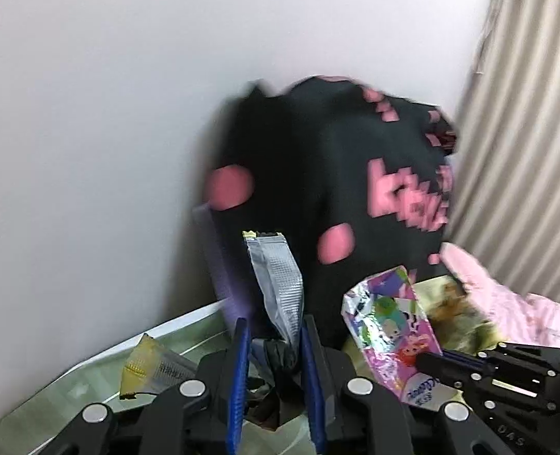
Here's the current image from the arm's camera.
Operator: Distance between the surface at (197,125) and the flimsy silver wrapper at (278,292) please
Round it.
Robot: 17 cm
Operator: how much further is the surface at (78,328) than the flimsy silver wrapper at (278,292) from the cam
Round it.
Robot: 10 cm
Operator: Depth of the surface at (64,208) from the viewer? Round it.
Robot: 17 cm
Operator: How far away does the surface at (249,228) sit from the point where this was shot? Round it.
Robot: 28 cm
Operator: For the log: distance between the surface at (249,228) and the surface at (338,307)? Round it.
Robot: 12 cm
